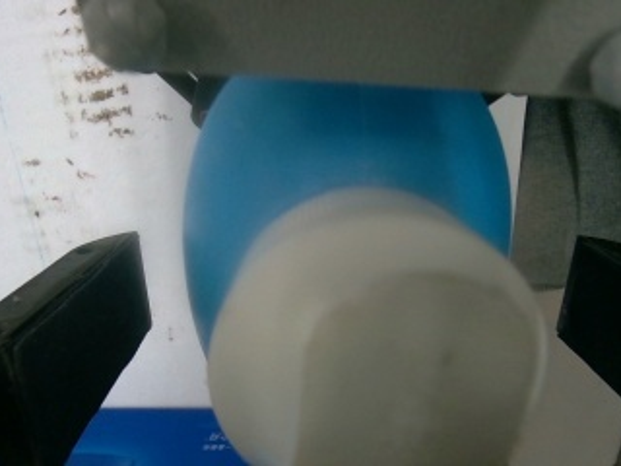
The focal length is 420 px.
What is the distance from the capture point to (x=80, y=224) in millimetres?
261

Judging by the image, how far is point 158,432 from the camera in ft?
0.919

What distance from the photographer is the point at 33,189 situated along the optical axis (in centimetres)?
25.5

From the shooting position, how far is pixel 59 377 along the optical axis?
0.066 metres

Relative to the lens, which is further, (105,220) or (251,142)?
(105,220)

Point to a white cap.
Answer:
(373, 340)

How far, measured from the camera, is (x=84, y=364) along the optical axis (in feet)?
0.238

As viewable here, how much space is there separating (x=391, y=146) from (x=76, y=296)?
0.071 meters

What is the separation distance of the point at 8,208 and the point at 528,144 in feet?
1.314

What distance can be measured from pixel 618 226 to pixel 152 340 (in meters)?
0.379

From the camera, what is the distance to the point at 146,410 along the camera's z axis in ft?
0.988

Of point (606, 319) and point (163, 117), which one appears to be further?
point (163, 117)

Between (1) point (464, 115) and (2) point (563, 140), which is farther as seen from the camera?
(2) point (563, 140)

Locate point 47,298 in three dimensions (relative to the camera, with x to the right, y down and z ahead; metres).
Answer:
(-0.042, 0.010, 0.067)

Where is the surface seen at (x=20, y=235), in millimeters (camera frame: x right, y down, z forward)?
(-183, 2, 265)

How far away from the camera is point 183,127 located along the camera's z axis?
0.241 metres

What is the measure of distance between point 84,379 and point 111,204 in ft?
0.675

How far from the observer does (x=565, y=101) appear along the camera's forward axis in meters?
0.349
